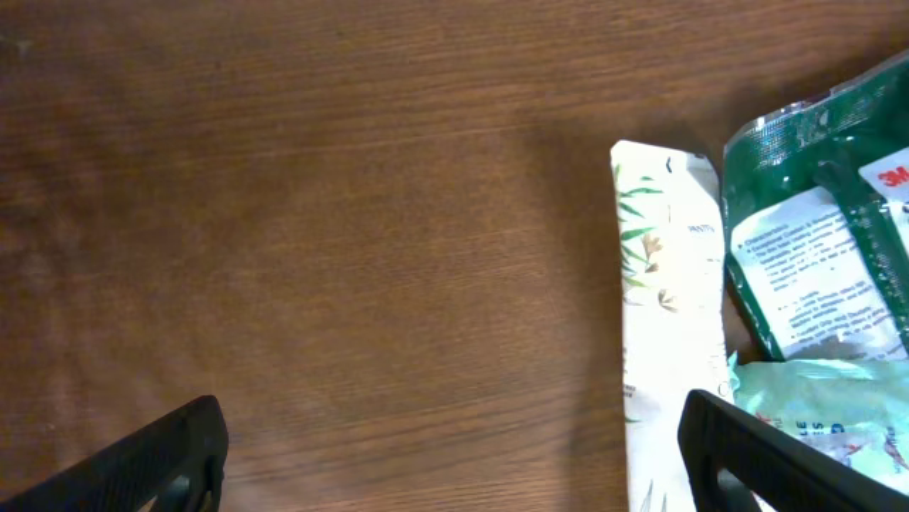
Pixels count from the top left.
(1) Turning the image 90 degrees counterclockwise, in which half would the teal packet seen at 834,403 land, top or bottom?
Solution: Top
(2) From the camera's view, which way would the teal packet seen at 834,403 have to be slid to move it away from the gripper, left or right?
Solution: Right
